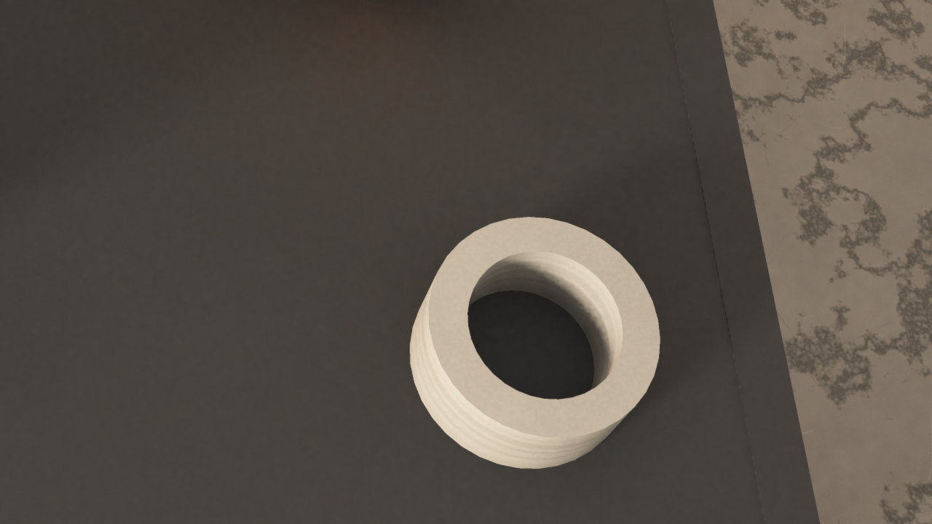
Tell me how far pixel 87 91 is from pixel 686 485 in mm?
151

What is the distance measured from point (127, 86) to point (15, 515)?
9.6 cm

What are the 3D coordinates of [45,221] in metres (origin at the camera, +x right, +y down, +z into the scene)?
(-0.085, -0.008, 0.296)

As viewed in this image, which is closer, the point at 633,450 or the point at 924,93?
the point at 633,450

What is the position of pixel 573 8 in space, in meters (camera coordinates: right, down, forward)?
(0.026, -0.061, 0.351)

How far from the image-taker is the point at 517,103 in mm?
335

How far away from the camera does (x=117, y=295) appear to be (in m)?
0.293

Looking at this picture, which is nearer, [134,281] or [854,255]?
[134,281]

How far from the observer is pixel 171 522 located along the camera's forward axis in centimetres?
27.5

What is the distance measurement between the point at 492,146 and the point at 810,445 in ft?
1.660

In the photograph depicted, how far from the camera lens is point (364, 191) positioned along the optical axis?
316 mm

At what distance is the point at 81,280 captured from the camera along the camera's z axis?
29.2 cm

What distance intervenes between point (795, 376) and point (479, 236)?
0.541 m

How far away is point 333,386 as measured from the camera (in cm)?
29.5

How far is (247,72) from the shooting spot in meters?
0.322

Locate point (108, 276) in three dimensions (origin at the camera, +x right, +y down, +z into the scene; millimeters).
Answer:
(-72, 3, 294)

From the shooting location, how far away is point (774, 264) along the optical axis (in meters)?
0.830

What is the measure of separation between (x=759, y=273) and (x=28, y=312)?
15.8cm

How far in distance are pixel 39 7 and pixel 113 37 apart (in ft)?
0.056

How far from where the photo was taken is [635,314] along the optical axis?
11.64 inches

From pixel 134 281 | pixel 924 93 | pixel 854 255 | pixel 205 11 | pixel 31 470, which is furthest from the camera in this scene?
pixel 924 93

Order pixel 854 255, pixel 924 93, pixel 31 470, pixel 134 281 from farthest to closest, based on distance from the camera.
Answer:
pixel 924 93 > pixel 854 255 > pixel 134 281 > pixel 31 470

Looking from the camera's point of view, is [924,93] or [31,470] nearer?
[31,470]
